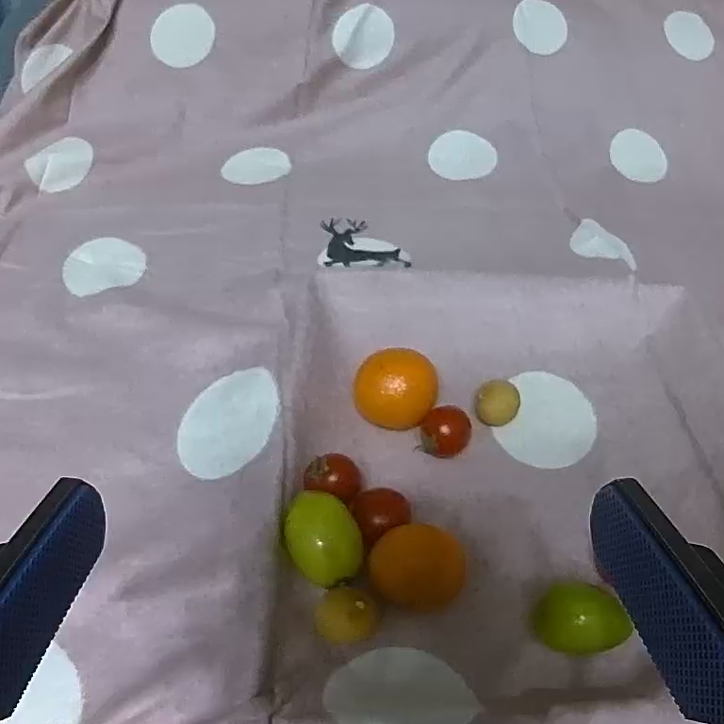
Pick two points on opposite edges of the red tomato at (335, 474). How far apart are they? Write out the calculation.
Physical size: about 2.9 cm
Endpoints: (307, 465), (362, 484)
Size in the image = sqrt((362 - 307)^2 + (484 - 465)^2) = 58 px
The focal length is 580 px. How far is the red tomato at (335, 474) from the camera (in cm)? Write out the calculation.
Depth = focal length * physical size / size in the image = 580 * 2.9 / 58 = 29.0 cm
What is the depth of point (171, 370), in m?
0.349
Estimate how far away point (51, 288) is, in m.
0.403
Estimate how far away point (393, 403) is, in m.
0.309
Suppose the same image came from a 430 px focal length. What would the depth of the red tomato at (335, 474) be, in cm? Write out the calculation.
Depth = focal length * physical size / size in the image = 430 * 2.9 / 58 = 21.5 cm
